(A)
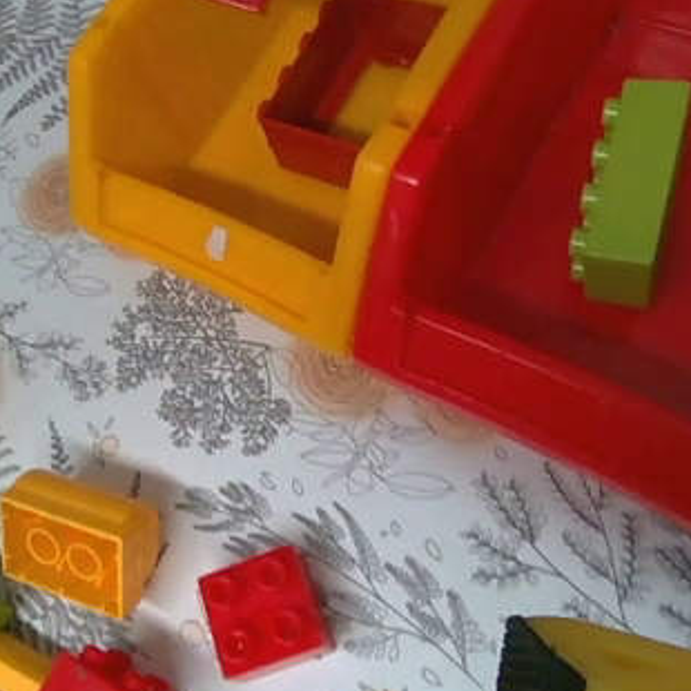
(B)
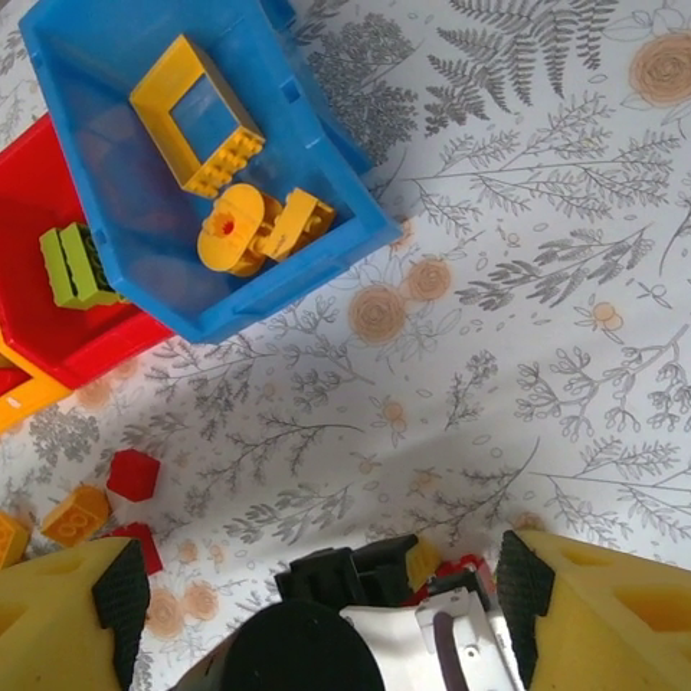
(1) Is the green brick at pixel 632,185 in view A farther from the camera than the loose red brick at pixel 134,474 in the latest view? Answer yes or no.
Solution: no
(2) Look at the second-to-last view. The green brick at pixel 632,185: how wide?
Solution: roughly 2.3 cm
